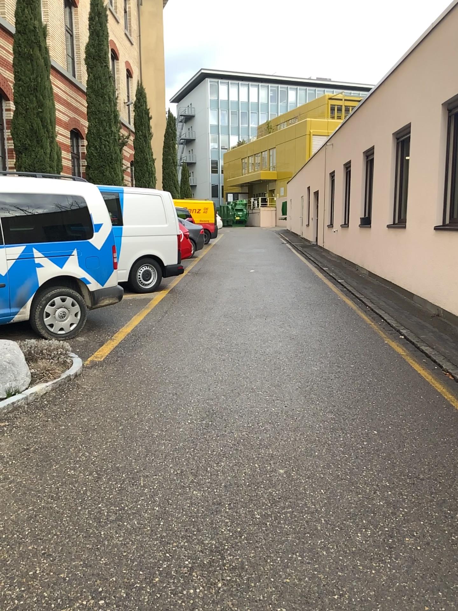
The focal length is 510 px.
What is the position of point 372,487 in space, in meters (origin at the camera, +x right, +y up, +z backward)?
(0.81, -1.06, -2.87)

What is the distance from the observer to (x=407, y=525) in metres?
2.53

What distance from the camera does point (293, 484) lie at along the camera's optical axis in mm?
2879

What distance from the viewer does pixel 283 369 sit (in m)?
4.78

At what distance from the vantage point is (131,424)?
360 centimetres

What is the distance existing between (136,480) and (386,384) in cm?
251

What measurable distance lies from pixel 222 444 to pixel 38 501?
3.89ft

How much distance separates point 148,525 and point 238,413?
1.47 m

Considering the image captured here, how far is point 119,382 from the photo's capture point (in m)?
4.41

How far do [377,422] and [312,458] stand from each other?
0.78m

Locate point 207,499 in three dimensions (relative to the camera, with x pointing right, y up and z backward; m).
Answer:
(-0.11, -1.07, -2.72)

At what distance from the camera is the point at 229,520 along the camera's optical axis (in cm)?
254

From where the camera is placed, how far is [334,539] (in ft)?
7.89

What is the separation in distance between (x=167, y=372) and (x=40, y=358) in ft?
3.65

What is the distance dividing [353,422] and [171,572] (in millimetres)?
1954

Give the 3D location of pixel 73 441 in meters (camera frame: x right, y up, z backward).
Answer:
(-1.01, -0.94, -3.34)

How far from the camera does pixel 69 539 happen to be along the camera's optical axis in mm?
2369

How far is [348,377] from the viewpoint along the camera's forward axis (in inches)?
182
